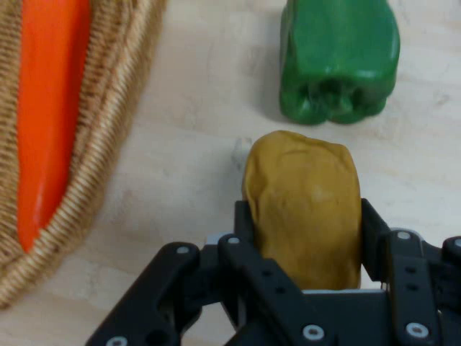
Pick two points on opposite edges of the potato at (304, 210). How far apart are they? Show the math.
Physical size ~ 4.5 cm
Edge pixels: (251, 210), (361, 210)
Size in pixels = 361 - 251 = 110 px
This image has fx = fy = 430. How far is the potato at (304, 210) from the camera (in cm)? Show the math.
Depth = focal length * physical size / size in pixels = 430 * 4.5 / 110 = 17.6 cm
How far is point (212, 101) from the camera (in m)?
0.29
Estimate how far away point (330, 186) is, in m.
0.18
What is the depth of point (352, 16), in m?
0.24
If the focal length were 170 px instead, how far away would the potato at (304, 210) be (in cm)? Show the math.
Depth = focal length * physical size / size in pixels = 170 * 4.5 / 110 = 7.0 cm
